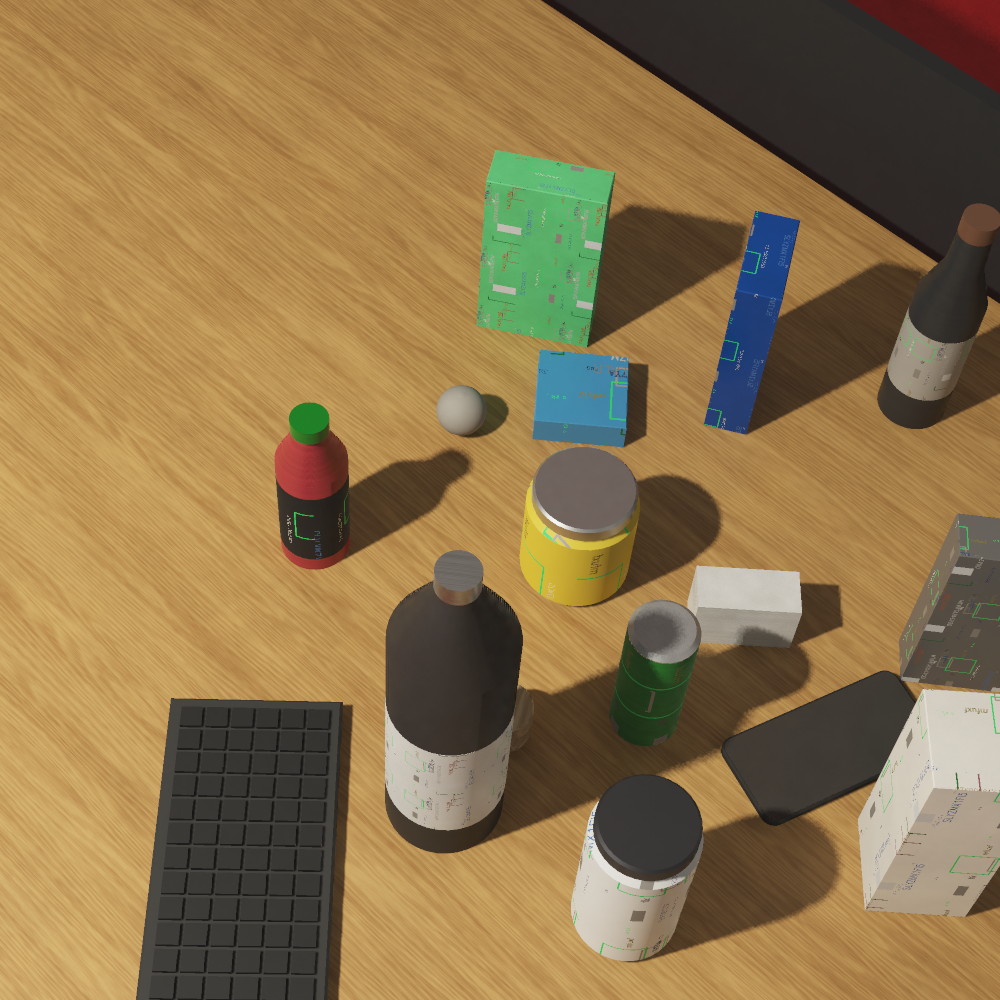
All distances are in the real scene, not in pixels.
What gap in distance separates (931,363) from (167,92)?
2.595 feet

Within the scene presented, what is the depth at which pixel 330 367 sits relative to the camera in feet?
5.130

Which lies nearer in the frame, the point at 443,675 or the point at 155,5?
the point at 443,675

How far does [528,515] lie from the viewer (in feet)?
4.526

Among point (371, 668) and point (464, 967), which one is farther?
point (371, 668)

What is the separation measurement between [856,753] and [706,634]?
5.82 inches

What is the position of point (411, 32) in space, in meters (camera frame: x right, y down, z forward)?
(-0.091, -0.479, 1.826)

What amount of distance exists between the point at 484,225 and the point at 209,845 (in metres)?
0.559

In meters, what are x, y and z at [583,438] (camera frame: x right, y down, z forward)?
(0.071, -0.053, 1.523)

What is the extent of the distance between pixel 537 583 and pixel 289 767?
25.0cm

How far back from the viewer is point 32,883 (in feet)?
4.179

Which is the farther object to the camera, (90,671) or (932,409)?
(932,409)

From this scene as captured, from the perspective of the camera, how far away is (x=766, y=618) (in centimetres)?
138.8

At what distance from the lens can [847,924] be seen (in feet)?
4.229

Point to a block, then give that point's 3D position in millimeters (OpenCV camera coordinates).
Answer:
(746, 605), at (191, 82, 1381)

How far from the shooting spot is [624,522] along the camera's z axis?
1359mm

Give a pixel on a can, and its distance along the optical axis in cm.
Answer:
[654, 672], 126.9 cm

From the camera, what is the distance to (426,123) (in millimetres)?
1749

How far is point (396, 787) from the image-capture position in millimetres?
1255
